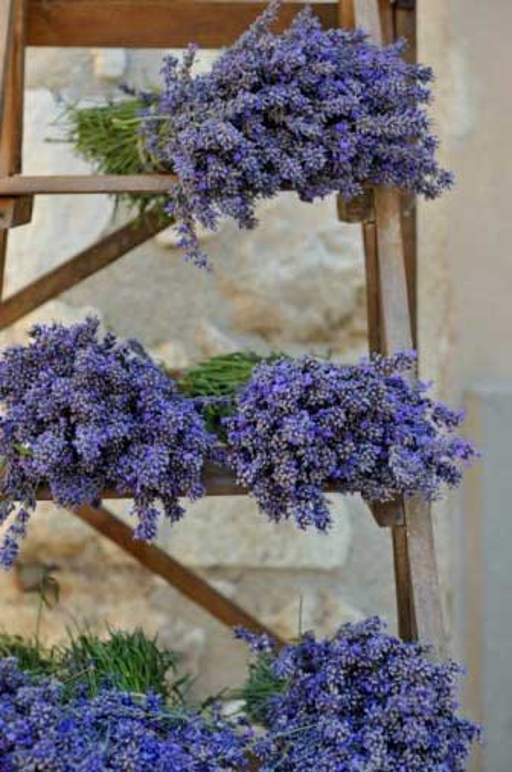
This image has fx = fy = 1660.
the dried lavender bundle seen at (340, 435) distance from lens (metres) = 1.66
